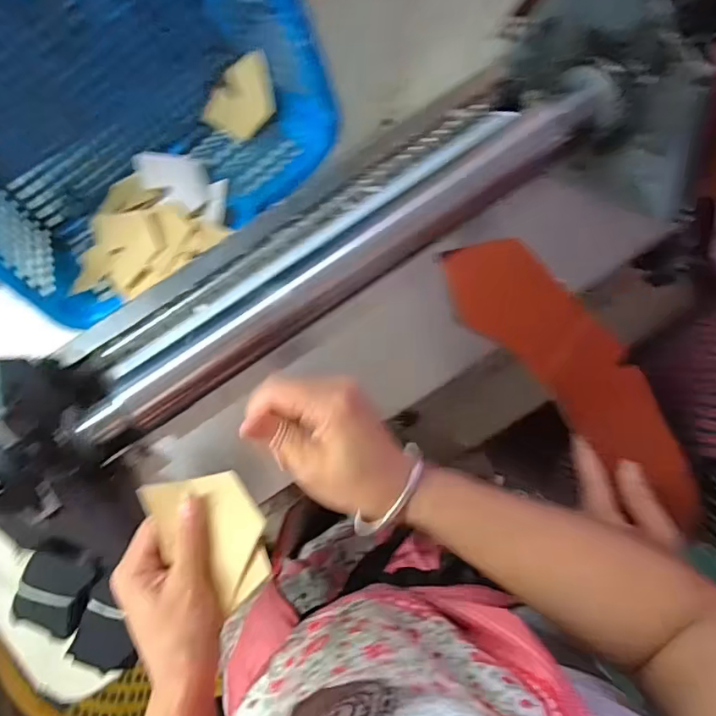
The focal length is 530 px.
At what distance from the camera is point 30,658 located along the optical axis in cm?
55.9

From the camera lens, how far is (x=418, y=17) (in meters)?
0.622

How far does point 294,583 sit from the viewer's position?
0.445 m

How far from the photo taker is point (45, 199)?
21.25 inches

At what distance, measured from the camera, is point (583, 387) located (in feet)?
1.497

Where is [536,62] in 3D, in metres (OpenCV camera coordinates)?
(0.142, -0.242, 0.470)

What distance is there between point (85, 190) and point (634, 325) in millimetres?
676

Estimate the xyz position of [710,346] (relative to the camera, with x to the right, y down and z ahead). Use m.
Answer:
(0.327, -0.009, 0.547)

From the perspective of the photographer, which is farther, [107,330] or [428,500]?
[107,330]

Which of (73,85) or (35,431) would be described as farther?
(73,85)

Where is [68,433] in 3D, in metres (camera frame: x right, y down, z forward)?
(-0.207, 0.054, 0.349)

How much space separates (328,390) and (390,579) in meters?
0.199

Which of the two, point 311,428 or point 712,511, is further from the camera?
point 712,511

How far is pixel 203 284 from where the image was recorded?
0.449 metres

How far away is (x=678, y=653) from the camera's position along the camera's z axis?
309mm

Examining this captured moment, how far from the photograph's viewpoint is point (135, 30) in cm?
51.0

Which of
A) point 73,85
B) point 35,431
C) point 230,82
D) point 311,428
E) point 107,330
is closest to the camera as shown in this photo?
point 311,428

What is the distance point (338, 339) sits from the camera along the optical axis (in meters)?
0.443

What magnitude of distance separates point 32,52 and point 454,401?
0.551 meters

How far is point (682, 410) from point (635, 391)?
0.240ft

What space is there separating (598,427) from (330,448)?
262mm

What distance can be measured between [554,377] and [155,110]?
49.0 centimetres

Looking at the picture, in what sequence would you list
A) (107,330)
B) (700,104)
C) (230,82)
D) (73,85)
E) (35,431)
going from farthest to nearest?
1. (230,82)
2. (73,85)
3. (107,330)
4. (700,104)
5. (35,431)
